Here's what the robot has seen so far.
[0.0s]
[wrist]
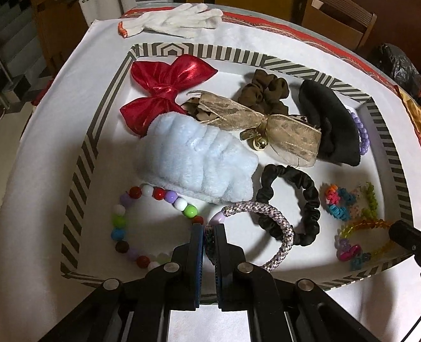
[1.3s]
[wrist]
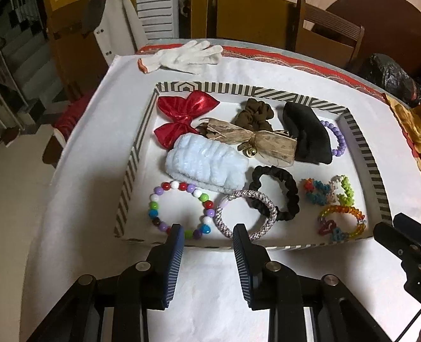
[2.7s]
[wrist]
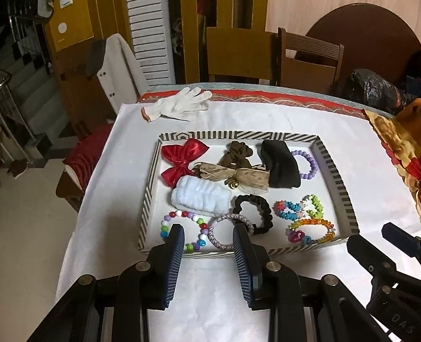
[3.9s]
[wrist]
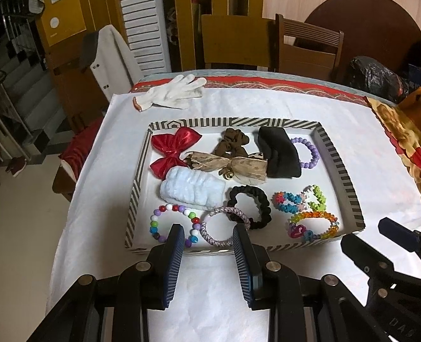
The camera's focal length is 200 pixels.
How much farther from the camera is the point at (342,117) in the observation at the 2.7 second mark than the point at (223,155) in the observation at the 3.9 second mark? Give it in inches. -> 7.3 inches.
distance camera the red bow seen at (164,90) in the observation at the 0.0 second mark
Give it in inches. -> 6.4 inches.
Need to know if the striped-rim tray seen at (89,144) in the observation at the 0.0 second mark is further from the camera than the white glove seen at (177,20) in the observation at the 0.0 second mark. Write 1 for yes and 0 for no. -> 0
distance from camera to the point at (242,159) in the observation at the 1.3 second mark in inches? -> 8.1 inches.
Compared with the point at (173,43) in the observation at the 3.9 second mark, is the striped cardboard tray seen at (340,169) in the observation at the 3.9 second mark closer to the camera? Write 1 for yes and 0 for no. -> 1
